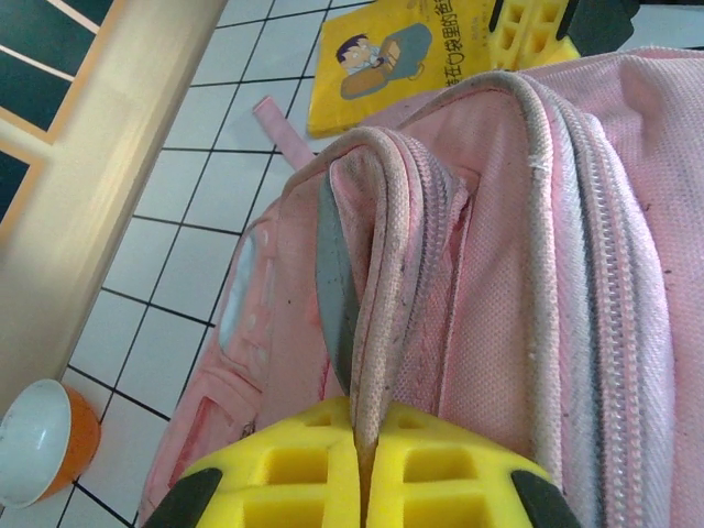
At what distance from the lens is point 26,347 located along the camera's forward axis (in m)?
0.511

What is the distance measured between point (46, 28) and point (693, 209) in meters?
0.632

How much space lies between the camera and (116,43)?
0.548 meters

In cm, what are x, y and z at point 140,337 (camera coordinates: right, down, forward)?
(-23.5, 7.9, 48.4)

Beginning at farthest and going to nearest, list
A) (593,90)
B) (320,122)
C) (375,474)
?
1. (320,122)
2. (593,90)
3. (375,474)

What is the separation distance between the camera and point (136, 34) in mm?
567

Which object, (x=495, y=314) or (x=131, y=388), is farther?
(x=131, y=388)

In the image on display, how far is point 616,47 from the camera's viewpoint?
229 millimetres

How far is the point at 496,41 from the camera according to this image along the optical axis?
23.8cm

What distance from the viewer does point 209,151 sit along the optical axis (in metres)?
0.538

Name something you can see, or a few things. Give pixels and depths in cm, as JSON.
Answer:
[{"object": "yellow book", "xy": [380, 66], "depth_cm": 43.5}]

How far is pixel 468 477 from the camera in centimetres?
6.5

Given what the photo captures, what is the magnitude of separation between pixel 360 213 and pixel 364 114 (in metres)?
0.345

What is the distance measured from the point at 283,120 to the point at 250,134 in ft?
0.154

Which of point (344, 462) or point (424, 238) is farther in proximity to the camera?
point (424, 238)

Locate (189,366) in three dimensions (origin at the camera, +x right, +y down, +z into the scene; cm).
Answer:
(-16.2, 10.1, 43.7)

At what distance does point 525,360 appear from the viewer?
0.083m

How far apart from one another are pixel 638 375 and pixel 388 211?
54mm
